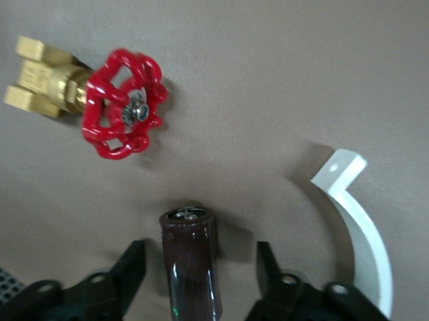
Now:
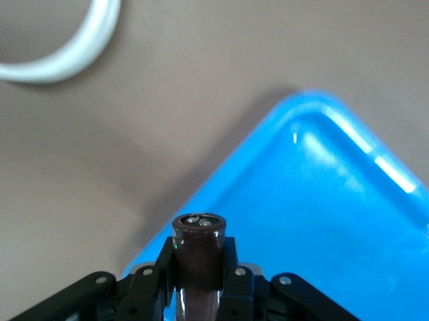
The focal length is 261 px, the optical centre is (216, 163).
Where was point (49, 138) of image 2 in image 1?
out of view
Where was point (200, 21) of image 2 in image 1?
out of view
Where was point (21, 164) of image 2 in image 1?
out of view
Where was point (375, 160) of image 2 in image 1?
out of view
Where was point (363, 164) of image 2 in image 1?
out of view
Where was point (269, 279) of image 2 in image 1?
on the gripper
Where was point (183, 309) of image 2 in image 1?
moved
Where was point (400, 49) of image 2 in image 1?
out of view
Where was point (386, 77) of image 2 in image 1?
out of view
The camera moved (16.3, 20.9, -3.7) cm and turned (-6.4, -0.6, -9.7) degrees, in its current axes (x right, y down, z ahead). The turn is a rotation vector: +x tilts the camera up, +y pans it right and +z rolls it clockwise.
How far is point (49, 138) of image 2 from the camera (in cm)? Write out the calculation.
Match in image 1: out of view, so can't triangulate
Depth by eye ≈ 23.8 cm
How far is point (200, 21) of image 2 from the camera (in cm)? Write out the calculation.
Match in image 1: out of view, so can't triangulate
Depth by eye ≈ 21.3 cm
